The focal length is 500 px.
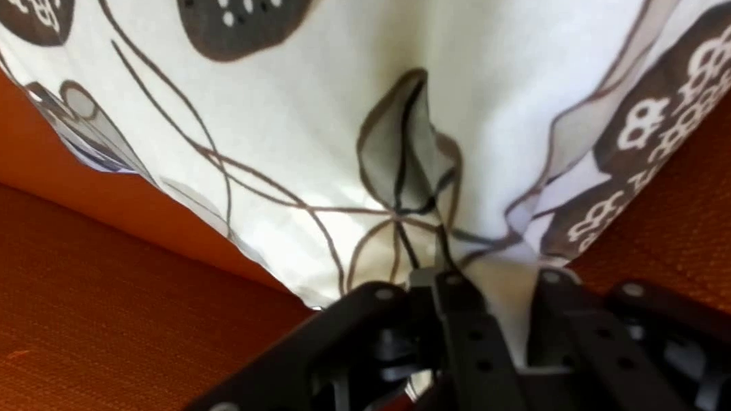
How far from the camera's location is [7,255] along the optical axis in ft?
1.132

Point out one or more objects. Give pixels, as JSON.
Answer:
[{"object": "cushion", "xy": [302, 119]}]

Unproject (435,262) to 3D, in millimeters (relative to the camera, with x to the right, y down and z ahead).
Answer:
(22, 18, 152)

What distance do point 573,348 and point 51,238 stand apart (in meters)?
0.393

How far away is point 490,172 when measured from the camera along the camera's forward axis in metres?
0.118

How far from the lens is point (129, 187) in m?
0.405

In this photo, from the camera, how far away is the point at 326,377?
3.78 inches

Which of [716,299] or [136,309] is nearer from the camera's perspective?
[716,299]

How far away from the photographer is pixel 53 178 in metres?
0.412

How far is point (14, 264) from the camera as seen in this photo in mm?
340

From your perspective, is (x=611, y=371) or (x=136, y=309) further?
(x=136, y=309)

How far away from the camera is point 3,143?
0.406 m

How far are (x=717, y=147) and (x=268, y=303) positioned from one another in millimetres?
322

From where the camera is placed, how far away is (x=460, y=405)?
0.077 metres

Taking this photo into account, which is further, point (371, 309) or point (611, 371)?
point (371, 309)

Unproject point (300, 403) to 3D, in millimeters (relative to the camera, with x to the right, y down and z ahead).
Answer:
(-11, 34, 88)

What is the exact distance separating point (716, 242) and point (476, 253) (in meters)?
0.107

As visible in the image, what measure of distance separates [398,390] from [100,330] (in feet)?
0.832
